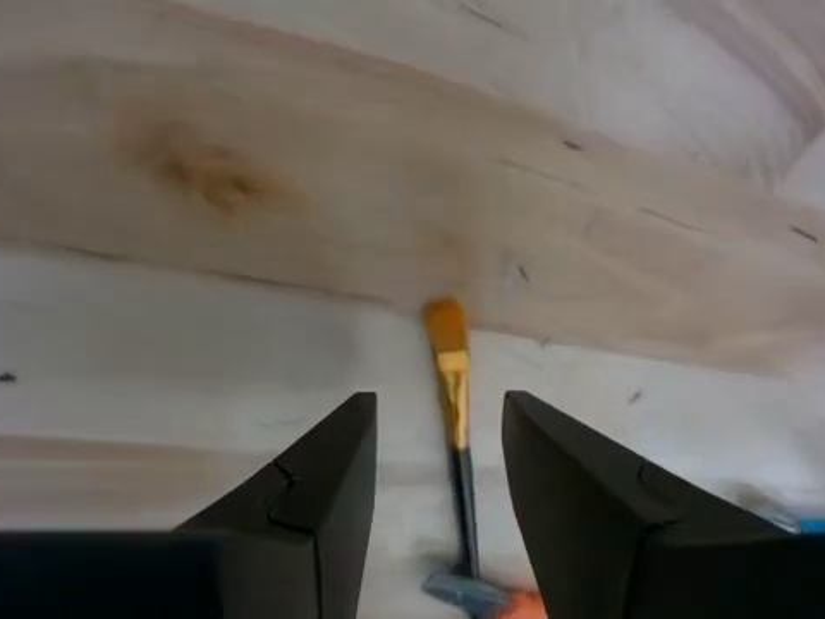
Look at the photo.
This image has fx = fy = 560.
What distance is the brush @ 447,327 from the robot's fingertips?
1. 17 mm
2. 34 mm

1.

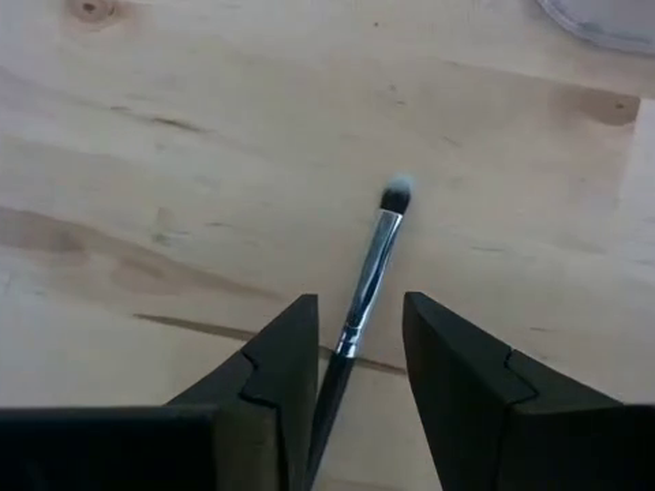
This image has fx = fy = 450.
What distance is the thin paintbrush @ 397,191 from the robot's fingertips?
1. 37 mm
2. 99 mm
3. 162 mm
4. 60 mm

1.

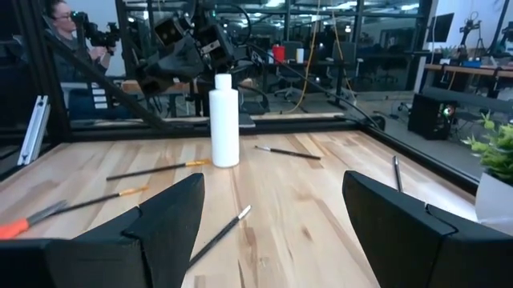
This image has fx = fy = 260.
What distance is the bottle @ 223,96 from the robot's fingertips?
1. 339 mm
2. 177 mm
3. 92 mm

1.

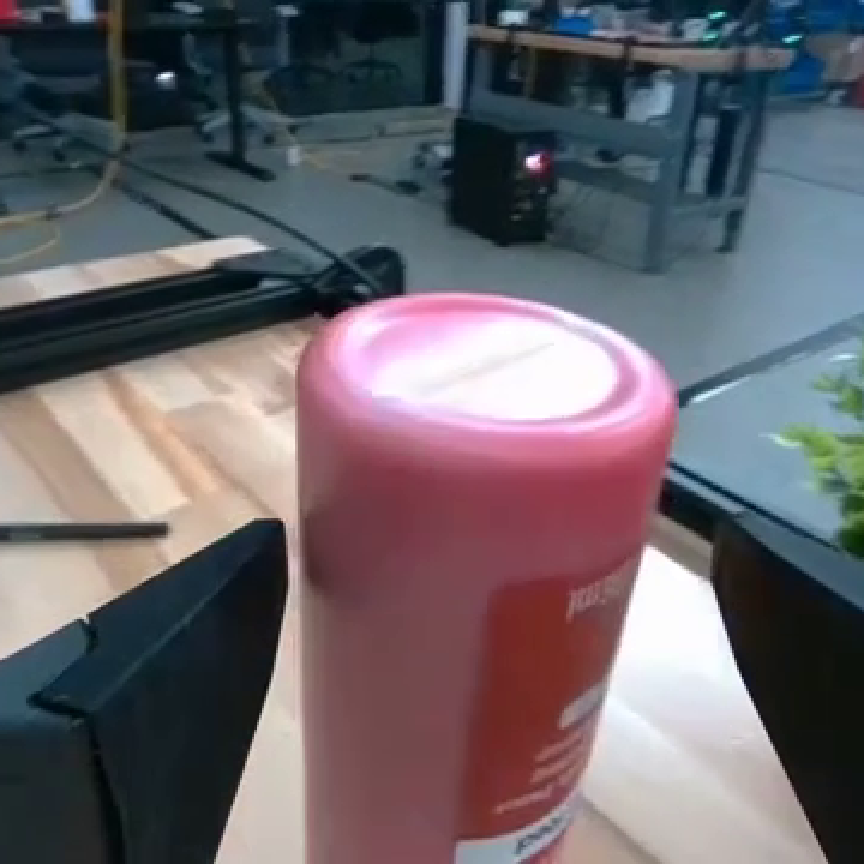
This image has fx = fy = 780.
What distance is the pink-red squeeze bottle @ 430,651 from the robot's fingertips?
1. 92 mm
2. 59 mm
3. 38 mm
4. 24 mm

4.

